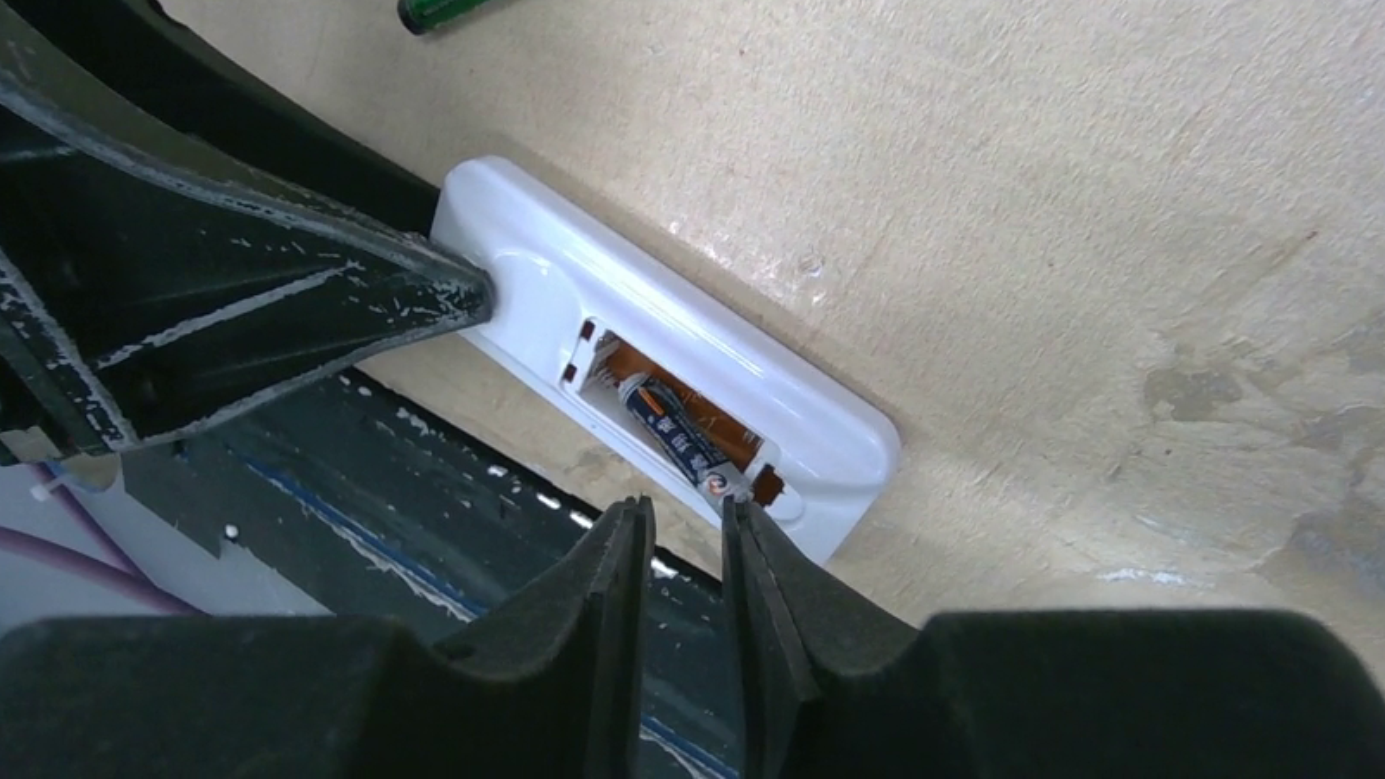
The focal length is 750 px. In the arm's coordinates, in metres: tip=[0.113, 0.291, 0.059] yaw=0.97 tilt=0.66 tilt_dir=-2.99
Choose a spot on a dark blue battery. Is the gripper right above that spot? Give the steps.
Dark blue battery: at (648, 398)
Going straight down, the gripper lands at: (749, 448)
Gap right in the image ≈ -0.026 m
Gap up in the image ≈ 0.008 m
Image right, in the arm's axes = (cos(yaw), sin(yaw)) = (cos(0.97), sin(0.97)) = (0.565, 0.825)
Image up, in the arm's axes = (-sin(yaw), cos(yaw)) = (-0.825, 0.565)
Move = gap right · image right + gap up · image up = -0.026 · (0.565, 0.825) + 0.008 · (-0.825, 0.565) = (-0.021, -0.017) m
Target = tip + move = (0.113, 0.291) + (-0.021, -0.017) = (0.092, 0.274) m
Distance to move = √((-0.021)² + (-0.017)²) = 0.027 m
Lined up (within 0.02 m)? 0.027 ≥ 0.02, so no
